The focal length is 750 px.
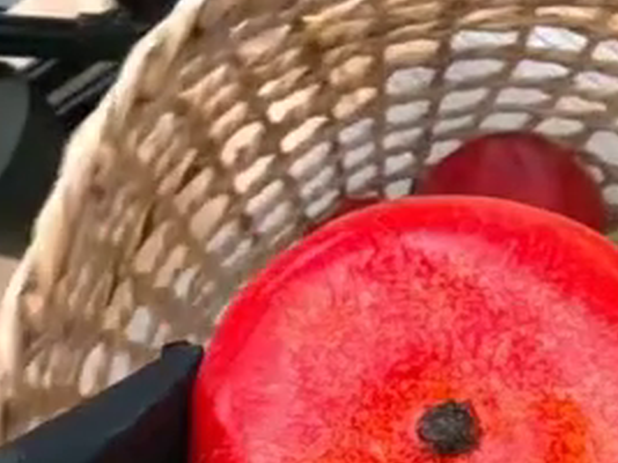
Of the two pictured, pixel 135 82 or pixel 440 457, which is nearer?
pixel 440 457

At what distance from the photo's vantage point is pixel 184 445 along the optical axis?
0.094 m

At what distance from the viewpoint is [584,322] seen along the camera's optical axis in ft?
0.277

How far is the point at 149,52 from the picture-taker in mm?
183

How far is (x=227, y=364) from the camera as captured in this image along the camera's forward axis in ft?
0.300

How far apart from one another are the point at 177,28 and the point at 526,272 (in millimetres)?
124

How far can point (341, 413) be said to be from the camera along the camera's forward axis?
8.3cm

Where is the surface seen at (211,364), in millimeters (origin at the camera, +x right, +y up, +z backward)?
(-12, -17, -95)

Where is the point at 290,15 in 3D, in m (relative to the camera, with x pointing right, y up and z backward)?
(-0.004, 0.058, -0.202)

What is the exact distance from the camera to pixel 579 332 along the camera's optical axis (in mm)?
84

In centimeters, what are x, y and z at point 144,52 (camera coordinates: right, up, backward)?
(-3.8, 4.2, -18.3)

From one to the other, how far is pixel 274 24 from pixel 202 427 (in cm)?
13.8

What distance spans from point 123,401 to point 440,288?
0.039 metres

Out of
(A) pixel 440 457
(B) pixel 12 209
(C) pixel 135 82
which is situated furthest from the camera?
(B) pixel 12 209

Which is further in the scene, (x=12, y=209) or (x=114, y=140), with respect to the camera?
(x=12, y=209)

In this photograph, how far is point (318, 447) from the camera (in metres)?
0.082

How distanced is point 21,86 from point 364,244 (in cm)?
42.7

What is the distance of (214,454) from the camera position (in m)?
0.087

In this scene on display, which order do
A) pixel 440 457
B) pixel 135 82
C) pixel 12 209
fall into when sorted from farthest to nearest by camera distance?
pixel 12 209, pixel 135 82, pixel 440 457

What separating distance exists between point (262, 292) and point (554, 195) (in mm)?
226

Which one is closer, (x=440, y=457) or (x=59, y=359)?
(x=440, y=457)

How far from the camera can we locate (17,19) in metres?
0.513

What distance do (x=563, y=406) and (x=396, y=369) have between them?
0.062 ft
